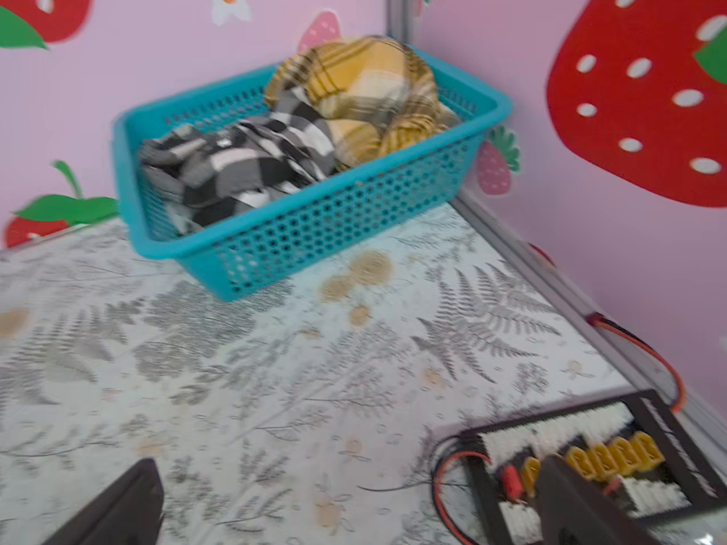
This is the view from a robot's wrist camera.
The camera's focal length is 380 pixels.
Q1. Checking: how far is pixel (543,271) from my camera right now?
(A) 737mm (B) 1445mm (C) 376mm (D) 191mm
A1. (C)

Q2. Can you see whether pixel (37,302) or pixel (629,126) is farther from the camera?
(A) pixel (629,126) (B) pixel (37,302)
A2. (B)

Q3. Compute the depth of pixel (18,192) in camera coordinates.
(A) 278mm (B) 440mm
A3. (B)

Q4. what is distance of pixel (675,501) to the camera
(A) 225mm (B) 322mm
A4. (A)

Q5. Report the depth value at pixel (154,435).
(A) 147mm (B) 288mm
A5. (B)

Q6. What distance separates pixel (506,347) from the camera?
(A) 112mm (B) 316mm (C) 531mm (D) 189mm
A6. (B)

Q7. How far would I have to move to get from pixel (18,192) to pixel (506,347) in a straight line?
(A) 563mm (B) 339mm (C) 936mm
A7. (A)

